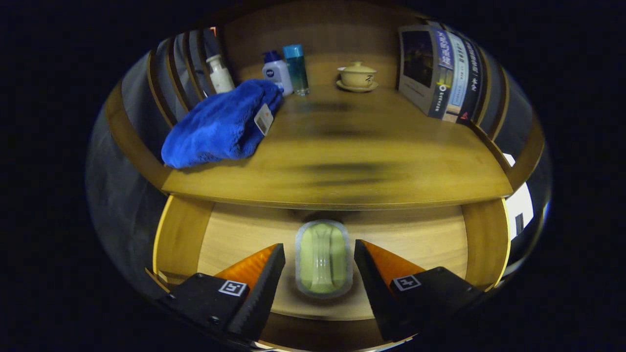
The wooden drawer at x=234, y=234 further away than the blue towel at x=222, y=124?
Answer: Yes.
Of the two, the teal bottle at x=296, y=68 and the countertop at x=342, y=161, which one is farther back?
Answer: The teal bottle.
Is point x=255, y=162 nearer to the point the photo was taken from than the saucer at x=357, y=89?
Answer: Yes.
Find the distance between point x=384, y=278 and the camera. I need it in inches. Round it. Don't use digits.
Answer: Three inches.
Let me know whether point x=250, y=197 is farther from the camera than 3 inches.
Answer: Yes.
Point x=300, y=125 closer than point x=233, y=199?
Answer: No.
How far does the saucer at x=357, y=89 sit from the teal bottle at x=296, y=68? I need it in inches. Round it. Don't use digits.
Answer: Five inches.
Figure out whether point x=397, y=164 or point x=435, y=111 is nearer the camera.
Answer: Point x=397, y=164.
